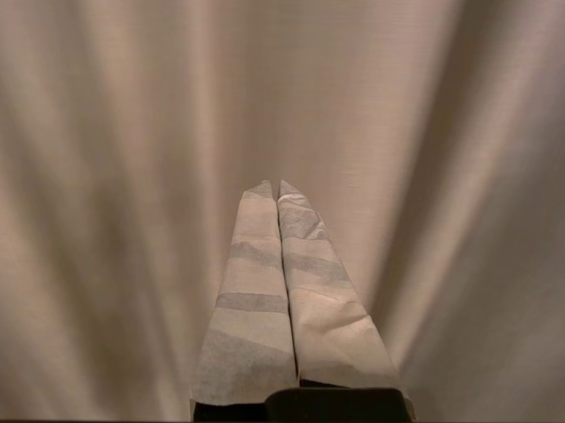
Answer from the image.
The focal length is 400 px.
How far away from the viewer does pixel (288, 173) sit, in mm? 321 mm
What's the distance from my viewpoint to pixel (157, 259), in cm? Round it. 36 cm
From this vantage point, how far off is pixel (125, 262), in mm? 359 mm
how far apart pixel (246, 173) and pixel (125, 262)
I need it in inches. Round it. 6 in
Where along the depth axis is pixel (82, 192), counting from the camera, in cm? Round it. 31 cm
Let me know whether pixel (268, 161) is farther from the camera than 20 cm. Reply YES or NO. YES
